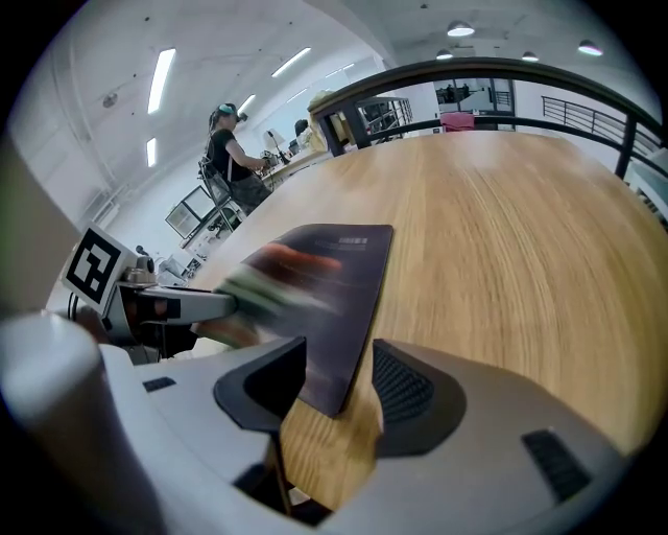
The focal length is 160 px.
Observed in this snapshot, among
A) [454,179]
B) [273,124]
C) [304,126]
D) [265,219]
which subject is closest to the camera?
[454,179]

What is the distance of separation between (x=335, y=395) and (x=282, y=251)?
0.169m

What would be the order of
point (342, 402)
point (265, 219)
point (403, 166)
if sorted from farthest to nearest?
point (265, 219) > point (403, 166) > point (342, 402)

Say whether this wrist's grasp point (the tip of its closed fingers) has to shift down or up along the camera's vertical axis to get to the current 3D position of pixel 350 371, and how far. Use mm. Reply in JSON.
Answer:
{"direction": "down", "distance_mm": 29}

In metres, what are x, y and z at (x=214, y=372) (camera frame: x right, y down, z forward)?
(-0.050, 0.045, 0.047)

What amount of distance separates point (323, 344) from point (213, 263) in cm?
46.3

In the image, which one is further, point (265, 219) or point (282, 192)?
point (282, 192)

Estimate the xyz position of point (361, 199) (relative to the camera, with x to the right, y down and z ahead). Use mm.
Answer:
(43, -112, 265)

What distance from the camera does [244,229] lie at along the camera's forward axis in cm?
46.2

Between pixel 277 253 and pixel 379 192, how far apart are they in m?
0.197

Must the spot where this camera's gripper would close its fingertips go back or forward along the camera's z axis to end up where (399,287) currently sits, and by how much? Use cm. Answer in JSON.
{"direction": "forward", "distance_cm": 2.8}

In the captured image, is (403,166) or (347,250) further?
(403,166)

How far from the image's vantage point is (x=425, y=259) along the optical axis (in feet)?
0.461

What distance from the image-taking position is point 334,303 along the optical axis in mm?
148

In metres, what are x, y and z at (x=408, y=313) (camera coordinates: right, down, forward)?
(0.058, 0.042, 0.117)

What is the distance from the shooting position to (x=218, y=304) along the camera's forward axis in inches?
5.55

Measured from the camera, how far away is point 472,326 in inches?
3.48

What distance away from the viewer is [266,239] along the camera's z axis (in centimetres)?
32.3

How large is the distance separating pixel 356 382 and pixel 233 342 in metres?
0.136

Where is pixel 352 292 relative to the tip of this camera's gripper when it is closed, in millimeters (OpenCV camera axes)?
(22, -24, 42)

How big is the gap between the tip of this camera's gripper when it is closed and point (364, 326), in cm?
3.4

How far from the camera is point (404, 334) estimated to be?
0.108 metres

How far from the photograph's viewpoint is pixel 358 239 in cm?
19.5

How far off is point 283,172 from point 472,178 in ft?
4.684

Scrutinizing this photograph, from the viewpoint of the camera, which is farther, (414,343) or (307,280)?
(307,280)

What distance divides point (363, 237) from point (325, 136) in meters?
0.764

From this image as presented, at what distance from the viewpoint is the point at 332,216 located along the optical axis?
0.265 metres
